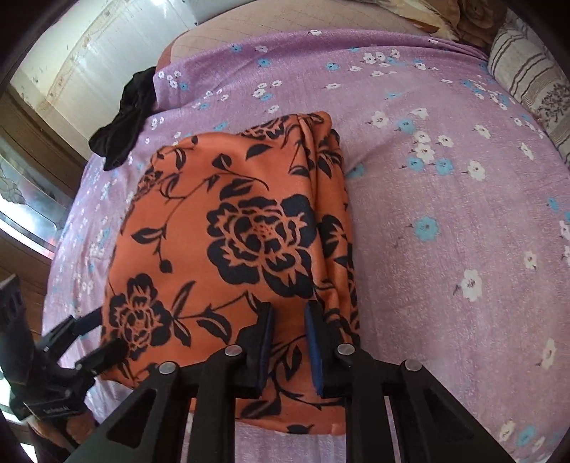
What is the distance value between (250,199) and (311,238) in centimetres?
5.1

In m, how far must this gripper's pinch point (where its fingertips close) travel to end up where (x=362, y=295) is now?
0.05

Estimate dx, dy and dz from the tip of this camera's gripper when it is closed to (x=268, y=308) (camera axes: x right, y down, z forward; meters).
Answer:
(-0.012, -0.007, -0.019)

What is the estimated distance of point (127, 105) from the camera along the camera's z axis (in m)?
0.45

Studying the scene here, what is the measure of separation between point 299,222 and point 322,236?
0.052 ft

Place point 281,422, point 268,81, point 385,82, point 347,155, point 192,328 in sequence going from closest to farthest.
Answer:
point 281,422 → point 192,328 → point 347,155 → point 385,82 → point 268,81

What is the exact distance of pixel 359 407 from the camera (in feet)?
0.16

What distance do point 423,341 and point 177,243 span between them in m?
0.18

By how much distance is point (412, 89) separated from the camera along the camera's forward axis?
211 millimetres

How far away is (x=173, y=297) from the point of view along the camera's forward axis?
0.13m

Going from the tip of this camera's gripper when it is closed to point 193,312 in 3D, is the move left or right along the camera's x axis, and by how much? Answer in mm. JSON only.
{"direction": "left", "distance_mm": 59}

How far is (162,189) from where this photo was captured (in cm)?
16.2

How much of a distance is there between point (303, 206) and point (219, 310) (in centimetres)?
7.7

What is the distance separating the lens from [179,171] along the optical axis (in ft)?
0.55

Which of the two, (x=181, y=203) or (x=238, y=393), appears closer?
(x=238, y=393)

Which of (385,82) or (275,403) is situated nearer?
(275,403)

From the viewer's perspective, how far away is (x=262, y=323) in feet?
0.33

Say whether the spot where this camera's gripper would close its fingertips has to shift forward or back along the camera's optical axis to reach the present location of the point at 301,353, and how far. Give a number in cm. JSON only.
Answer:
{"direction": "back", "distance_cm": 2.5}

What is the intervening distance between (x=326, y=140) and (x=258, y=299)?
130mm

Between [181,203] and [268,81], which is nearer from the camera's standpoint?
[181,203]

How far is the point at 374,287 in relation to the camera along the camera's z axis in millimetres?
142

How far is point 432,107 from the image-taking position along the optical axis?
7.36 inches

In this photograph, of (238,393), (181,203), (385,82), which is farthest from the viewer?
(385,82)

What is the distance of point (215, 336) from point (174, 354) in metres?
0.04

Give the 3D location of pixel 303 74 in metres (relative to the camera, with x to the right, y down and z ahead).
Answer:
(0.026, -0.313, 0.293)

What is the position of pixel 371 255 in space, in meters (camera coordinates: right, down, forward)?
(0.060, 0.003, 0.152)

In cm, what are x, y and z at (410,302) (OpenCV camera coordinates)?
(8.2, 3.5, 12.9)
